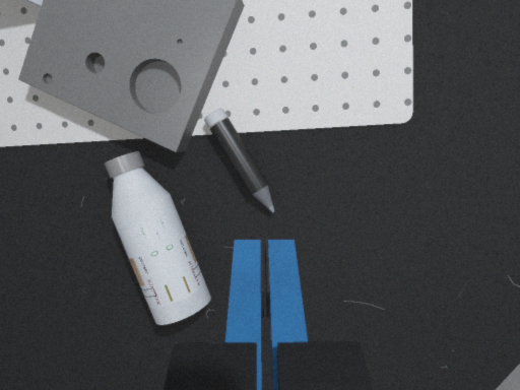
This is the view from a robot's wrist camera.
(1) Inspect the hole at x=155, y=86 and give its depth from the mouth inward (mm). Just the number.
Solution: 12
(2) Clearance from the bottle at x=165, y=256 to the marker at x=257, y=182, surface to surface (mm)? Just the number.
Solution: 59
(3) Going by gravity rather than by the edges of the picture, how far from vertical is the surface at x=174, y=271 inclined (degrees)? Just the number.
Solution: 56
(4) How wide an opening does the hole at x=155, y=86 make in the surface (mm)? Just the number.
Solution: 43
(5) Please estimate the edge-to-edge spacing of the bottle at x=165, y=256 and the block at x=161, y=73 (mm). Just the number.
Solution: 14
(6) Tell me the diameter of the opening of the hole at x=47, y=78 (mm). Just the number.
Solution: 8
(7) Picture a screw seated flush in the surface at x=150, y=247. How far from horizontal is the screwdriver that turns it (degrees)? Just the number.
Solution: 78
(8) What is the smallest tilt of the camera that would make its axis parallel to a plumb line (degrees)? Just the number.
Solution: 11
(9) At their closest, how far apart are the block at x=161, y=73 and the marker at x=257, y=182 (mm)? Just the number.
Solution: 7
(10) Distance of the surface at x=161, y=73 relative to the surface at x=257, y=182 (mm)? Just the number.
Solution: 120
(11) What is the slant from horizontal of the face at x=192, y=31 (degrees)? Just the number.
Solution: 0
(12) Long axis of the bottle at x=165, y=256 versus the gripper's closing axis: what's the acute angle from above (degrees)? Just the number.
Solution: 70
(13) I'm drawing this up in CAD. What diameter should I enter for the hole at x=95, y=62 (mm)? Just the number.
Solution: 17
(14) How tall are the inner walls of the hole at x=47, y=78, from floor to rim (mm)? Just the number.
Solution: 5
